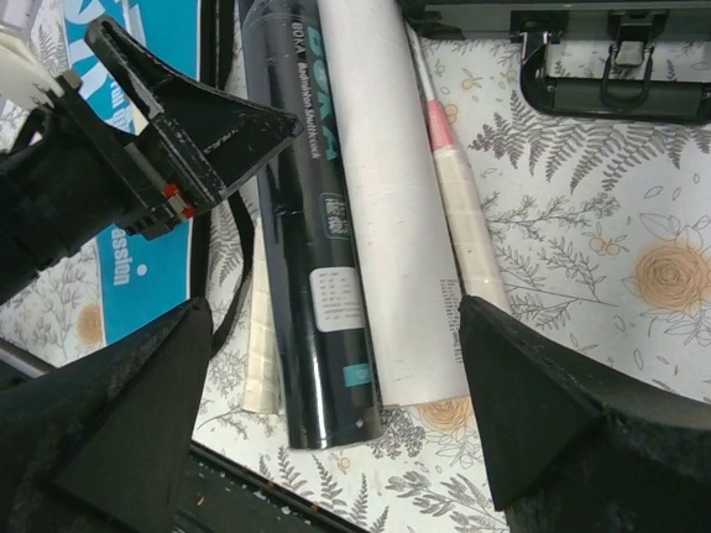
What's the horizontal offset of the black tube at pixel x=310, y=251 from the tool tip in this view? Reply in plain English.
Lining my fingers up with the black tube at pixel x=310, y=251 takes a sideways move of 1.7 centimeters left.
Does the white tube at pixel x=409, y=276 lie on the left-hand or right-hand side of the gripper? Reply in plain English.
Compared with the jaws, the white tube at pixel x=409, y=276 is off to the right.
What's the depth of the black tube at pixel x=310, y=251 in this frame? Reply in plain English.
The distance from the camera to the black tube at pixel x=310, y=251 is 38.0 centimeters.
